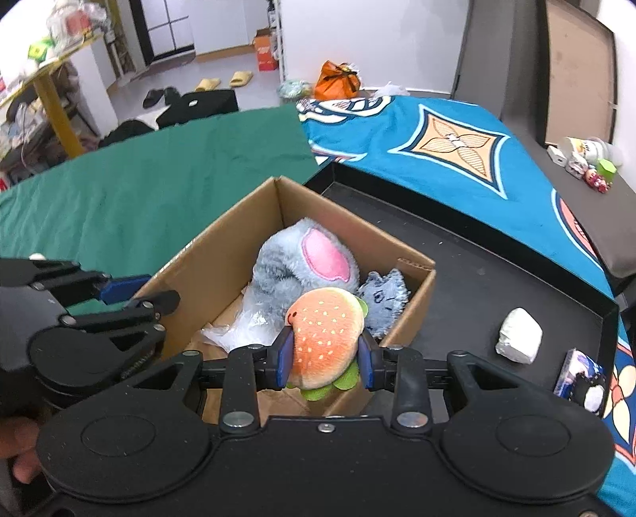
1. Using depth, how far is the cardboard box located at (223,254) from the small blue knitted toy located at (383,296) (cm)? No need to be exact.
13 cm.
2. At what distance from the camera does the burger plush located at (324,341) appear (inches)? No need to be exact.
5 in.
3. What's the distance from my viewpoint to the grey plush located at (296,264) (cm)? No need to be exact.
20 cm.
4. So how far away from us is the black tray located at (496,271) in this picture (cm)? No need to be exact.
29 cm.
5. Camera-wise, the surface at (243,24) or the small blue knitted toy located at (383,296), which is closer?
The small blue knitted toy located at (383,296).
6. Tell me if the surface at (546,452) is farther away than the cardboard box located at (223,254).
No.
